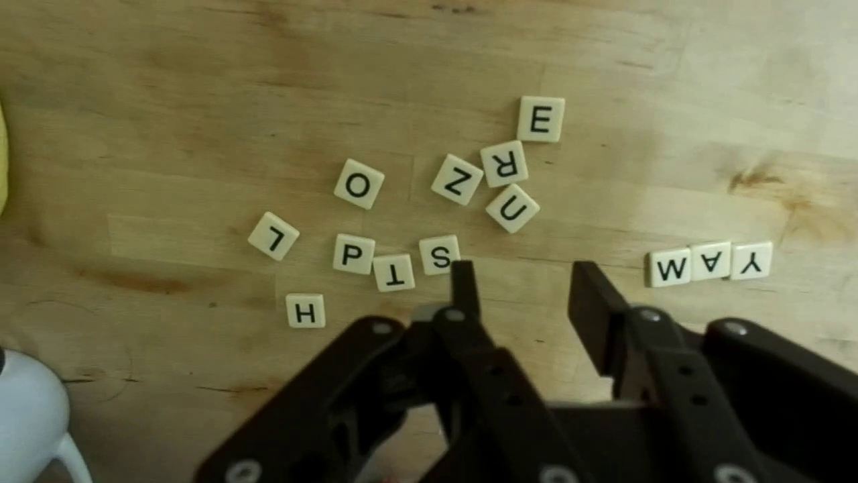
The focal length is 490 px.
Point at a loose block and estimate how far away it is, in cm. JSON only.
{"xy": [440, 255], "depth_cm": 24.1}
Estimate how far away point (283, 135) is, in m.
0.222
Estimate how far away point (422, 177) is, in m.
0.228
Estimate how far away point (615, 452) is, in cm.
8.4
